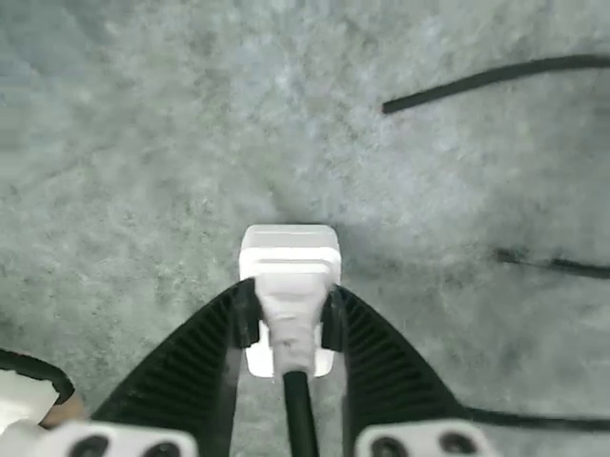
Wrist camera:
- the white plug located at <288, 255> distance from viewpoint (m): 0.13
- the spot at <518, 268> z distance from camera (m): 0.15
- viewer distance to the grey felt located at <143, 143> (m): 0.14
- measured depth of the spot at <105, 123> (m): 0.14
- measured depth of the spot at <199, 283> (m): 0.17
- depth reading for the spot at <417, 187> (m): 0.14
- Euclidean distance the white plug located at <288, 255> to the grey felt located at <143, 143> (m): 0.06
